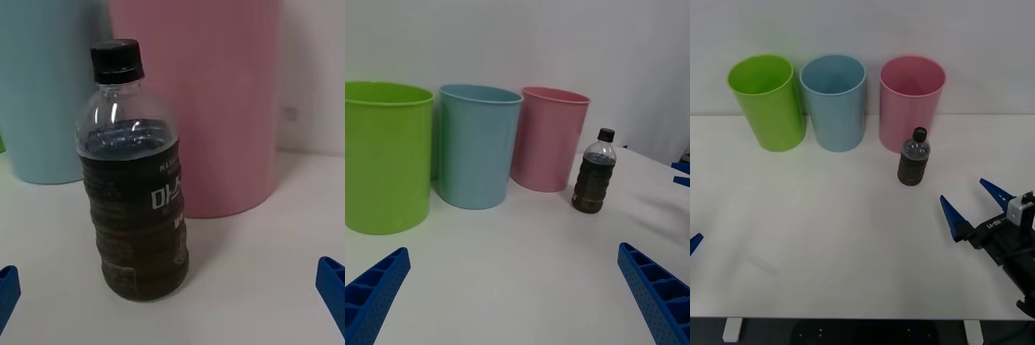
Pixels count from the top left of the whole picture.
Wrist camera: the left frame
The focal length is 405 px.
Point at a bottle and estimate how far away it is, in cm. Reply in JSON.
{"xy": [133, 171], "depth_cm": 24.9}
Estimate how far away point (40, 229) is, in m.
0.40
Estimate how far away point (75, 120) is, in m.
0.45
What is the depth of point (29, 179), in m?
0.49
